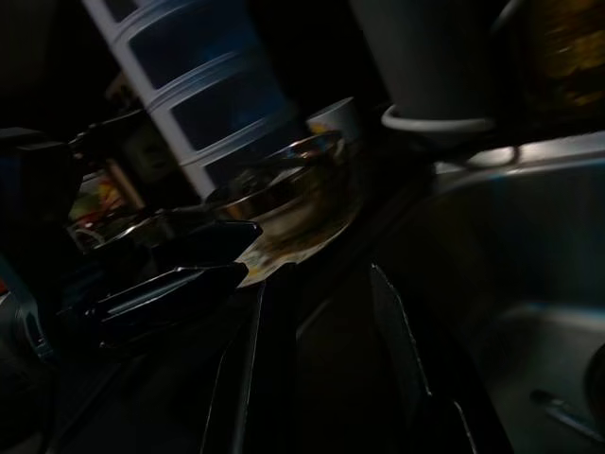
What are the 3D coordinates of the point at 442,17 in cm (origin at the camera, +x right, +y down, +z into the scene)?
(14.2, -20.3, 38.1)

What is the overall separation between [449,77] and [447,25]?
50mm

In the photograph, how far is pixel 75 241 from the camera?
20.3cm

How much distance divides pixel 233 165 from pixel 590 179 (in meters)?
0.454

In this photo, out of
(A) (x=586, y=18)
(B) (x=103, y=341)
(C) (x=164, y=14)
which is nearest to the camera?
(B) (x=103, y=341)

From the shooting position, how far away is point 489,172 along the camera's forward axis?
41.1 cm

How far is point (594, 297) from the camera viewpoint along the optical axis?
394mm

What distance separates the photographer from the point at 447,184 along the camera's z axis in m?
0.438

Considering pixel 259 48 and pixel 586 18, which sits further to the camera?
pixel 259 48

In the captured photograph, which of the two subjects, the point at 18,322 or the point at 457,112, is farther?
the point at 457,112

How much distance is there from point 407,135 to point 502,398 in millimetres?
308

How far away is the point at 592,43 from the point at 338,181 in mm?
271

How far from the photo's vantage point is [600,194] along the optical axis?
350mm

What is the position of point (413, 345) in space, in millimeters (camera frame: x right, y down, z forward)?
(22, 24, 74)

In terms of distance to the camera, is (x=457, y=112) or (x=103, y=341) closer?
(x=103, y=341)

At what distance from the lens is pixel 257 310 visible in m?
0.082

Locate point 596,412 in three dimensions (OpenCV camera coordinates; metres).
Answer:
(0.228, 0.149, 0.293)

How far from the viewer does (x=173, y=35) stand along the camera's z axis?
539 millimetres

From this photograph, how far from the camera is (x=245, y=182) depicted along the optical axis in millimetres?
454

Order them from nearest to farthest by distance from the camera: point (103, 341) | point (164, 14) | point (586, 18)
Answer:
point (103, 341) → point (586, 18) → point (164, 14)

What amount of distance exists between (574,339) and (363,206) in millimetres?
259

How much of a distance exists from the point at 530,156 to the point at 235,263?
0.334 m

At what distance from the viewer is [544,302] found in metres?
0.426
